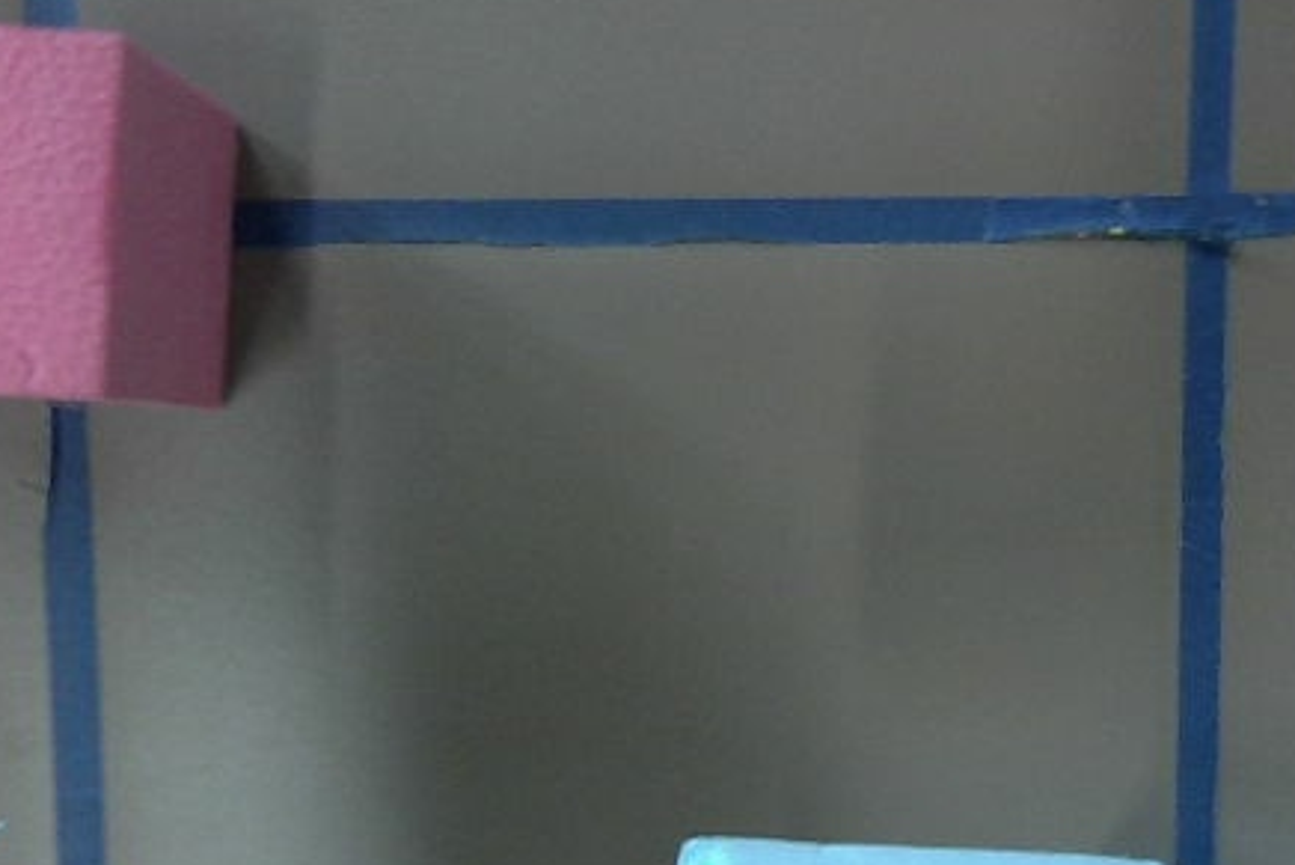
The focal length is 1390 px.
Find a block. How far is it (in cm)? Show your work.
Location: (49, 170)
Endpoints: (36, 396), (54, 30)
Span in pixels = √((54 - 36)² + (396 - 30)²) = 366 px
Real span ≈ 6.5 cm
Distance from the camera = focal length · real span / span in pixels = 1390 · 6.5 / 366 = 24.7 cm
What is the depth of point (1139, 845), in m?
0.320
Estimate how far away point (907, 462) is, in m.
0.303
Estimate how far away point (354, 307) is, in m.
0.296
